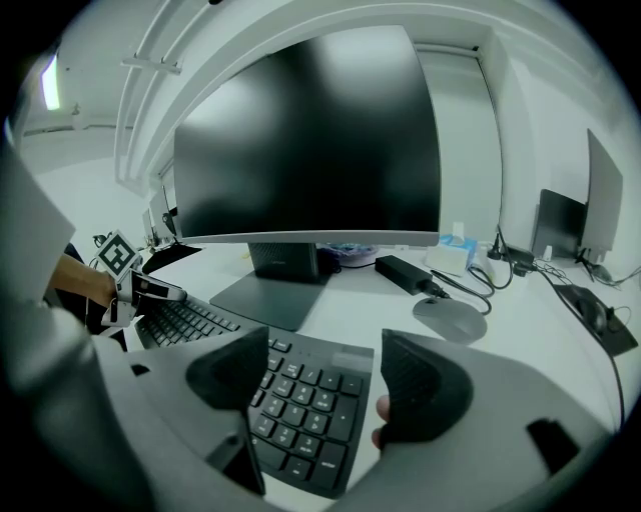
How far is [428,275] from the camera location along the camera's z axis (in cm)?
25.4

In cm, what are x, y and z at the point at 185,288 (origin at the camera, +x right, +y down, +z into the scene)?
(-38.0, 9.3, 32.9)

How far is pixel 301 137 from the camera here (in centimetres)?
15.9

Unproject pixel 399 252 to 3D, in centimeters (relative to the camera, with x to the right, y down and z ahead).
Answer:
(23.8, -0.8, 44.5)

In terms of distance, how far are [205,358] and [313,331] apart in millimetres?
175

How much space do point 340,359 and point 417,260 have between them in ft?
1.18

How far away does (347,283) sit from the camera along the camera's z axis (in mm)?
313

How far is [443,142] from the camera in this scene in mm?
389

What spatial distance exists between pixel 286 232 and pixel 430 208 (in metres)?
0.18

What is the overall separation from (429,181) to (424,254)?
34.7cm

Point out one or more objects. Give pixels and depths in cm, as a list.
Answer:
- black power brick [406, 269]: 28.6 cm
- mouse [452, 320]: 16.1 cm

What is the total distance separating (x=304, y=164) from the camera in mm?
169

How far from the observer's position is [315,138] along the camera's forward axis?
0.15 metres

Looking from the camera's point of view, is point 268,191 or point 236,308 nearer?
point 268,191

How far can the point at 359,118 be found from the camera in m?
0.13

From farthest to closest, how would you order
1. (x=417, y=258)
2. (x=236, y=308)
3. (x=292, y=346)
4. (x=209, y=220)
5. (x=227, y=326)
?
(x=417, y=258) > (x=209, y=220) > (x=236, y=308) > (x=227, y=326) > (x=292, y=346)

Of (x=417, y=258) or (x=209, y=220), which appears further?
(x=417, y=258)

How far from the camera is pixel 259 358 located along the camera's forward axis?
74 millimetres
